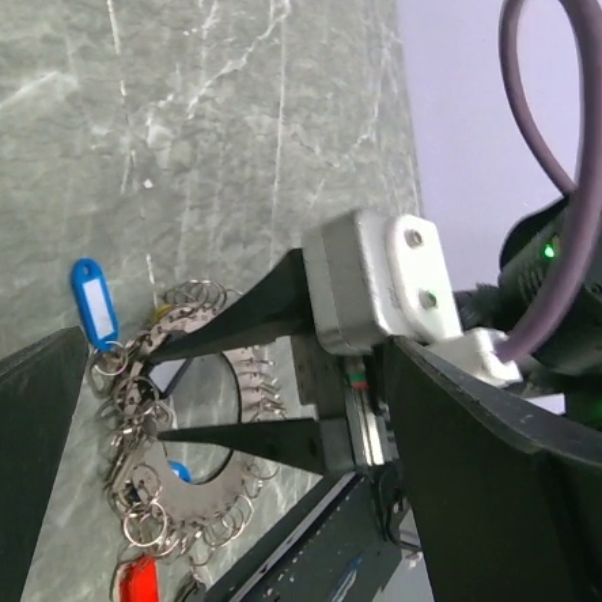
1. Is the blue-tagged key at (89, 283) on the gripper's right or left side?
I'm going with left.
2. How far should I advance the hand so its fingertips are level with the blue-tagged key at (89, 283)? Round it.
Around 4in forward.
